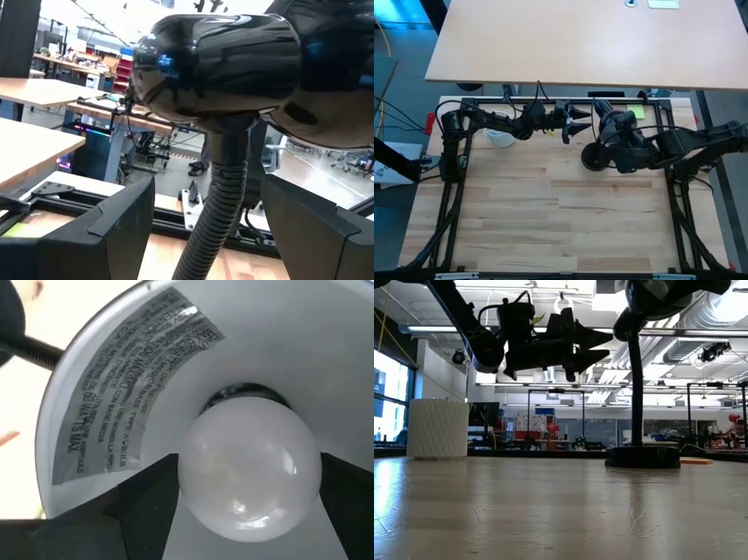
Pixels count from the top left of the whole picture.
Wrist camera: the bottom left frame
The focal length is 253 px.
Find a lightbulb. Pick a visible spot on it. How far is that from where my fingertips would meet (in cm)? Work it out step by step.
Where the fingertips would meet: at (249, 464), depth ≈ 10.9 cm
Lightbulb: at (248, 470), depth ≈ 8.9 cm
Ahead = object depth - fingertip depth = 8.9 - 10.9 = -2.0 cm
Right of the fingertips ≈ -0.2 cm
Down from the fingertips ≈ -0.1 cm
Total distance = √(ahead² + right² + down²) = √((-2.0)² + (-0.2)² + (-0.1)²) = 2.0 cm
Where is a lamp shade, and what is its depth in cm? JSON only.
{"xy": [105, 405], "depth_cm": 8.8}
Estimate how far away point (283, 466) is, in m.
0.087
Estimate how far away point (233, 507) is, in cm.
9.0
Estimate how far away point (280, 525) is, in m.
0.089
